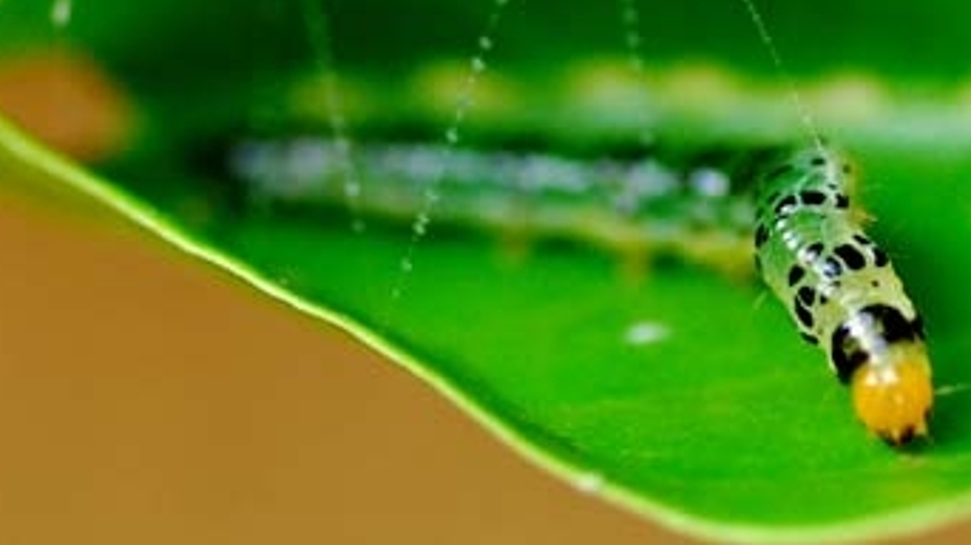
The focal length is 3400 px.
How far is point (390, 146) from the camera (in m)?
0.105
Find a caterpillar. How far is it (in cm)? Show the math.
Pixel: (660, 217)
Edge pixels: (239, 143), (921, 319)
Apparent size = sqrt((921 - 239)^2 + (319 - 143)^2) = 704 px
Actual size: about 1.9 cm
Depth = focal length * actual size / apparent size = 3400 * 1.9 / 704 = 9.2 cm
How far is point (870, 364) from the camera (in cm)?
7.8
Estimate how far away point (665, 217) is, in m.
0.094
